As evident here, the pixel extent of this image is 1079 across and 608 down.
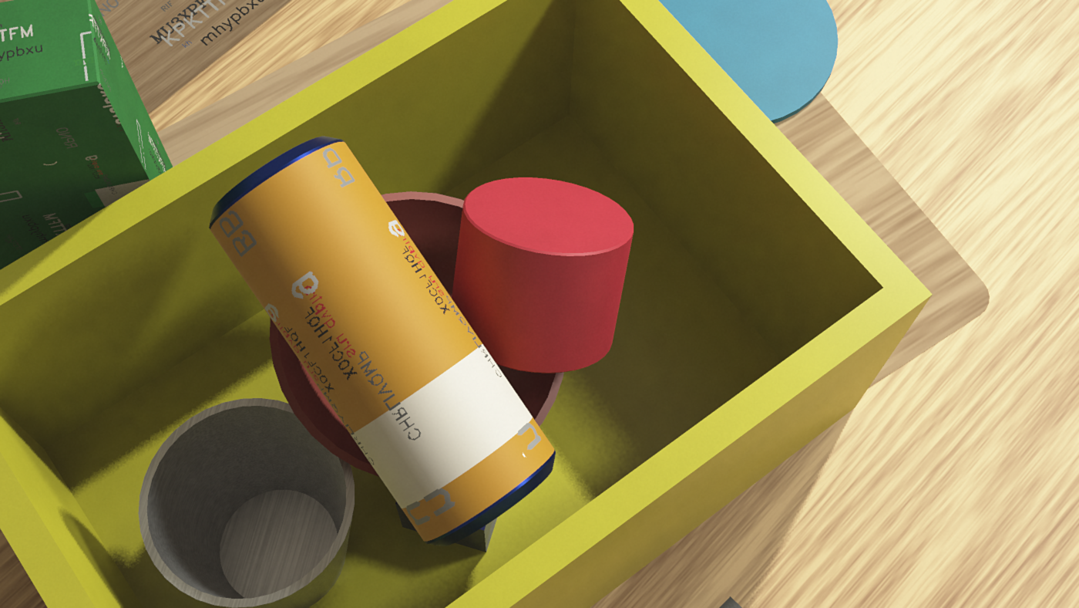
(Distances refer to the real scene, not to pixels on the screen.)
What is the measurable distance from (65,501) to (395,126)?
19.5cm

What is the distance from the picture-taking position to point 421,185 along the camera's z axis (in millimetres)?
601

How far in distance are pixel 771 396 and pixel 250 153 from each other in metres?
0.20

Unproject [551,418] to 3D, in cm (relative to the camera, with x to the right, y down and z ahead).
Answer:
(0.5, 4.9, 58.0)

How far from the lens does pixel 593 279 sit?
0.45m

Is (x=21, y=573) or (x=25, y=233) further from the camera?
(x=21, y=573)

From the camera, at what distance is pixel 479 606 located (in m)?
0.43

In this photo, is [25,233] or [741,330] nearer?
[25,233]

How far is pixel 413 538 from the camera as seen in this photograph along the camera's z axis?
558mm

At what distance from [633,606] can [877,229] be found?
0.677 ft

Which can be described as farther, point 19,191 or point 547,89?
point 547,89

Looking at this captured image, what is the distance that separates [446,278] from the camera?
53.3 centimetres

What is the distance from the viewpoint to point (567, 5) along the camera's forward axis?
0.56 metres

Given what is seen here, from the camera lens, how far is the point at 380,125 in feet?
1.76

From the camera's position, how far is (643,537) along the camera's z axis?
49.3cm

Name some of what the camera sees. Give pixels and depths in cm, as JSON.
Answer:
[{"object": "cylinder", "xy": [542, 271], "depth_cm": 44.7}, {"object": "can", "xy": [382, 339], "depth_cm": 42.9}]

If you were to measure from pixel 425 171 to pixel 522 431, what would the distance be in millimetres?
186

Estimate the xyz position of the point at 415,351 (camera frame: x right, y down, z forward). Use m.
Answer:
(-0.039, 0.015, 0.431)
